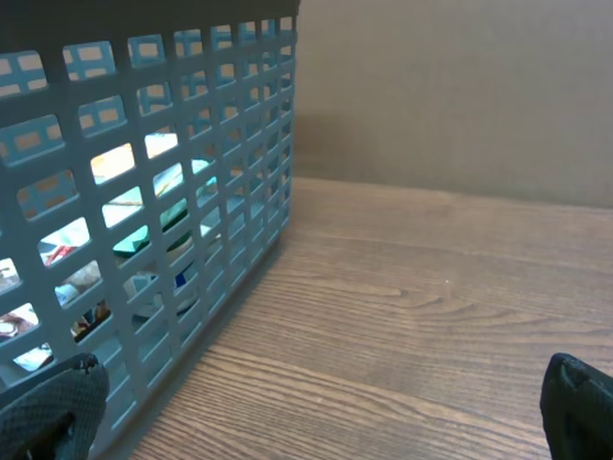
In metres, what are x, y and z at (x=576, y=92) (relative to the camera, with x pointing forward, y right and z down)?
(0.487, 0.326, -0.165)

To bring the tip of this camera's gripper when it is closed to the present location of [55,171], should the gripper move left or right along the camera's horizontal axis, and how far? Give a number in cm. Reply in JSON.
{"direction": "left", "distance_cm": 10.3}

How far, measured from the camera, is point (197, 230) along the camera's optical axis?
28.1 cm

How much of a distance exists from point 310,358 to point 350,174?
0.384 meters

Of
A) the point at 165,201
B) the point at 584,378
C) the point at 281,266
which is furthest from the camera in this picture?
the point at 281,266

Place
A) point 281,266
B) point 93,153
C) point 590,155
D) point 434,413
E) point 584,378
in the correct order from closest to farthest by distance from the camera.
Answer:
point 584,378
point 93,153
point 434,413
point 281,266
point 590,155

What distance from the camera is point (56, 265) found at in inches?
7.06

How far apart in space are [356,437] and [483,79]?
0.457m

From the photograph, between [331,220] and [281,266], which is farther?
[331,220]

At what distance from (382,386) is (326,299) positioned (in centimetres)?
10.9

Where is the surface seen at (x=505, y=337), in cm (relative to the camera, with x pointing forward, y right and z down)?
(33.4, 16.3, 8.9)

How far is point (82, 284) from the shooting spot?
0.694ft

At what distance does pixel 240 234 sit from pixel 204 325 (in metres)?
0.080

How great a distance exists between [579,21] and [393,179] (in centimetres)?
29.4

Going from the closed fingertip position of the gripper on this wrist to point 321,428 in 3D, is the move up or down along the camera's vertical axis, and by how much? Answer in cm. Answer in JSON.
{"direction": "down", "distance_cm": 9.7}

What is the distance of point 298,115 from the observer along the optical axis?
64.4 cm

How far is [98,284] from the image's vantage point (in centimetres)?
20.4

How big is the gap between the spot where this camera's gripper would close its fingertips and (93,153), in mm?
145

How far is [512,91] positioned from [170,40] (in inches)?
17.91

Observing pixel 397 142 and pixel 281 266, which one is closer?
pixel 281 266

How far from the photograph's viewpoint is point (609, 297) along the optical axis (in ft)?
1.223

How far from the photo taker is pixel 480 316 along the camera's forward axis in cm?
35.9

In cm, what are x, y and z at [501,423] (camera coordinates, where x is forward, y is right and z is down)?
(26.7, 12.8, 12.7)

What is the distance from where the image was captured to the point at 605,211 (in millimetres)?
516

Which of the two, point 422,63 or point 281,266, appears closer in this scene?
point 281,266

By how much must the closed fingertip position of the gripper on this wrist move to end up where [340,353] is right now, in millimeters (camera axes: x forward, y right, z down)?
(234, 25, 64)

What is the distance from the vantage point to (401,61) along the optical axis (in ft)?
1.804
